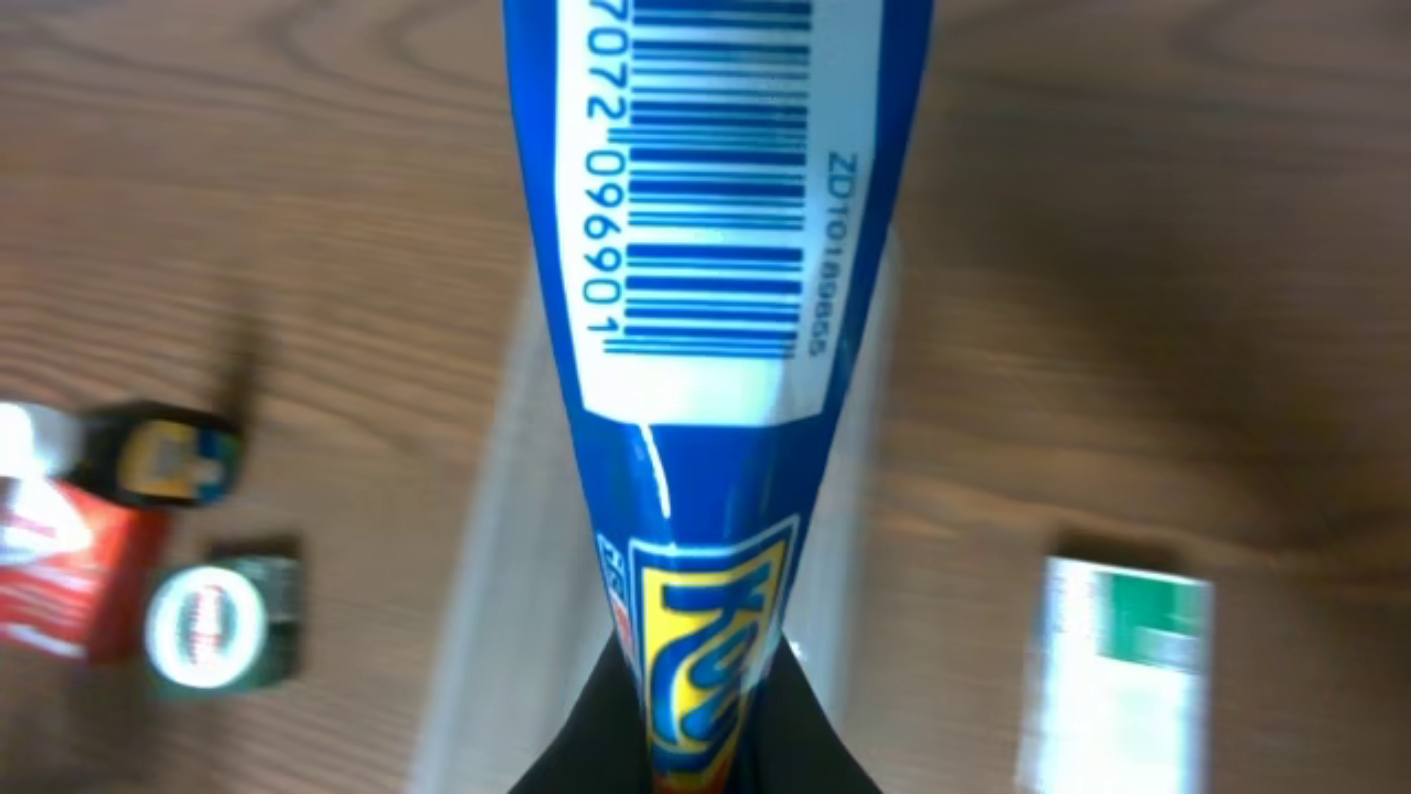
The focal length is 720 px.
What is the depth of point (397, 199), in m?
0.406
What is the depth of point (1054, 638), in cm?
28.9
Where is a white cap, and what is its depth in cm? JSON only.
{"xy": [40, 433], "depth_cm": 29.8}
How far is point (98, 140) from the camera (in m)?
0.454
